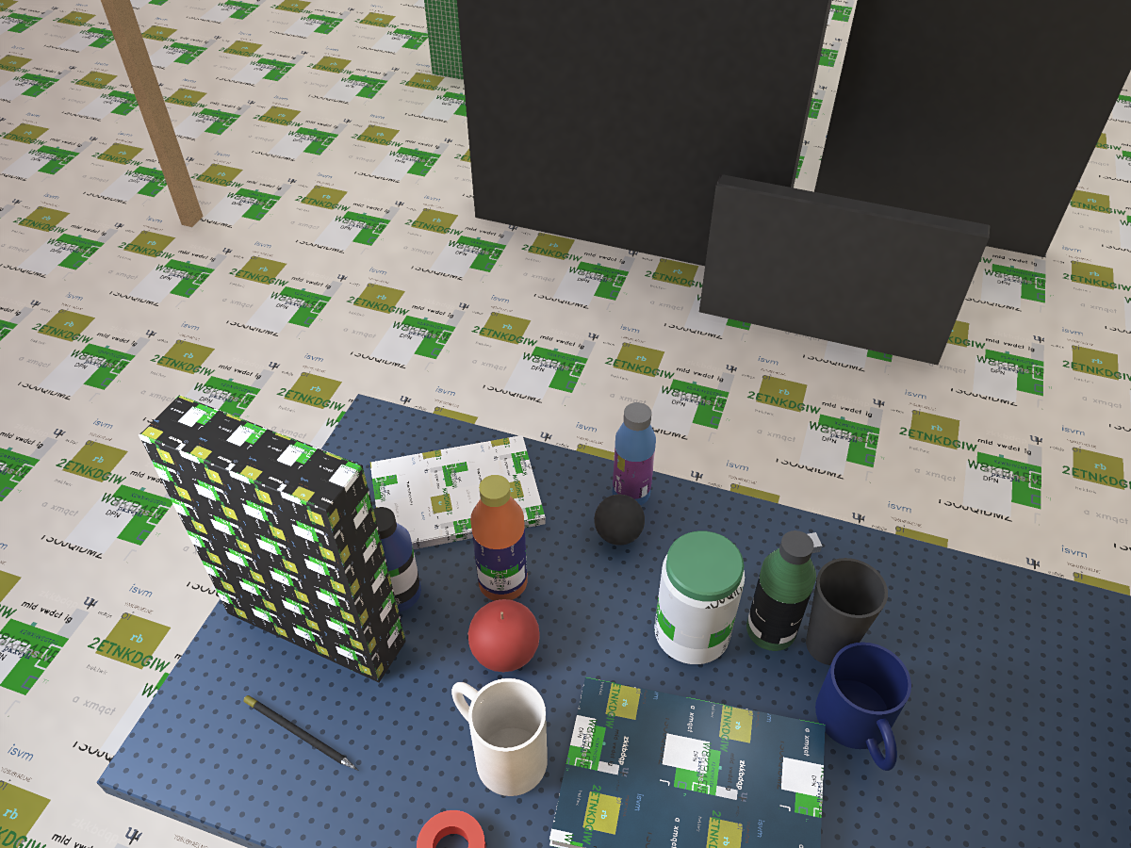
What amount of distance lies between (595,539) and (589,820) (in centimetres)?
32.0

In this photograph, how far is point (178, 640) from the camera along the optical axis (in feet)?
5.701

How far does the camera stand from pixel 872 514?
6.307 ft

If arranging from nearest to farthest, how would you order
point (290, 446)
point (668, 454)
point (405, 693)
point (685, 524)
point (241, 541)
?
point (290, 446), point (241, 541), point (405, 693), point (685, 524), point (668, 454)

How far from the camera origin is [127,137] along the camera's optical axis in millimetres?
2842

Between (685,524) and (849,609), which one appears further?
(685,524)

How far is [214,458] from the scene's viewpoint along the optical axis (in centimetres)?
80.2

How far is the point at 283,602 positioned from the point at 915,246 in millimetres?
1553

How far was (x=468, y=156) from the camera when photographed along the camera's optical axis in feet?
9.093

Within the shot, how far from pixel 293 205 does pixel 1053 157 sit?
1.911m

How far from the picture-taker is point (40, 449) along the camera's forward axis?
6.684 ft

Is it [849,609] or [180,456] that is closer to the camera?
[180,456]

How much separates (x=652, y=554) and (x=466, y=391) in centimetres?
113.1

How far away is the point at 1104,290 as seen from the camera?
7.800 ft

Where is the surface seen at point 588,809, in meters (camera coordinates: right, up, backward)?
(0.021, -0.352, -0.881)

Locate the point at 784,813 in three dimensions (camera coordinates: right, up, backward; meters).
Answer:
(0.199, -0.354, -0.879)

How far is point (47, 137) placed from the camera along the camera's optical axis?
2843 mm

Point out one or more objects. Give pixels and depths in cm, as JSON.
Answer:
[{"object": "bottle", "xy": [634, 453], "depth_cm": 106.0}]
